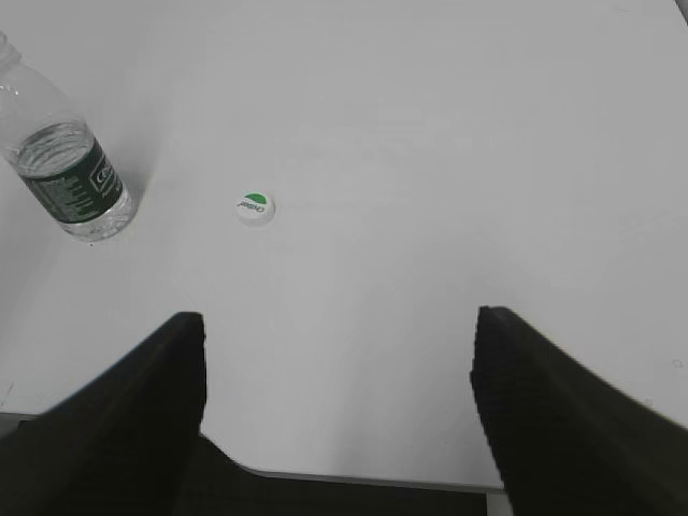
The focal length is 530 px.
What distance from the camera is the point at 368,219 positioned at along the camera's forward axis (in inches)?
17.07

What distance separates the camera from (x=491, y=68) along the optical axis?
538mm

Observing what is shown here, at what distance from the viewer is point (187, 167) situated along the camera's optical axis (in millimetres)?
482

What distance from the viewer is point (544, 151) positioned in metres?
0.467

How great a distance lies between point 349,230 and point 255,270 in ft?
0.269

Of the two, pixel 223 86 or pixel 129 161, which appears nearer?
pixel 129 161

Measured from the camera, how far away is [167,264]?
41.9cm

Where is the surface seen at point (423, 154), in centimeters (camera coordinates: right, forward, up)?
(6.9, 47.3, 7.6)

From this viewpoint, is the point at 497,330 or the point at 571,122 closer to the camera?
the point at 497,330

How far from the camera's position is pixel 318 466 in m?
0.323

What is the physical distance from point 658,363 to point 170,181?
0.405 m

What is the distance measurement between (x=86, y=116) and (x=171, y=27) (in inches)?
6.32

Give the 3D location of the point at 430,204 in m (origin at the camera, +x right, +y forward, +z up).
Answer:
(0.070, 0.439, 0.028)

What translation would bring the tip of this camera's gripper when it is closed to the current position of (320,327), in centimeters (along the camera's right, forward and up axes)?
(-1.7, 25.7, -3.8)

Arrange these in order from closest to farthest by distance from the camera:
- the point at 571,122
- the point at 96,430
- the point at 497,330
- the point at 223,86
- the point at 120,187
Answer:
the point at 96,430 < the point at 497,330 < the point at 120,187 < the point at 571,122 < the point at 223,86

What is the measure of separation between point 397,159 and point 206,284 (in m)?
0.197

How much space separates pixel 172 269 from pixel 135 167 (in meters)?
0.126

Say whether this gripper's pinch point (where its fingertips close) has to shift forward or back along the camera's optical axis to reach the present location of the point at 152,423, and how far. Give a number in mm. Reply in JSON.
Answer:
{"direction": "back", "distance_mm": 31}

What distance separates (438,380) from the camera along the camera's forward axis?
35.0 cm

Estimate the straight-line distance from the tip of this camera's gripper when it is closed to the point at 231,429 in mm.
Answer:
249

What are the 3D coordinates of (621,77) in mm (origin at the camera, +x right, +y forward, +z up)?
(268, 518, 156)

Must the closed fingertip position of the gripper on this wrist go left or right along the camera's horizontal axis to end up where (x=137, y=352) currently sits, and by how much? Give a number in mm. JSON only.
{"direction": "left", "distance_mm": 37}

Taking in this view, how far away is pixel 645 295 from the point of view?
1.242 ft

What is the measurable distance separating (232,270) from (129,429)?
1.099 ft

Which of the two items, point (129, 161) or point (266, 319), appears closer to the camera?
point (266, 319)

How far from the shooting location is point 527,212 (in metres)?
0.428

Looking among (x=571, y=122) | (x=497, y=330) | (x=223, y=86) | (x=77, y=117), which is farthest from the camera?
(x=223, y=86)
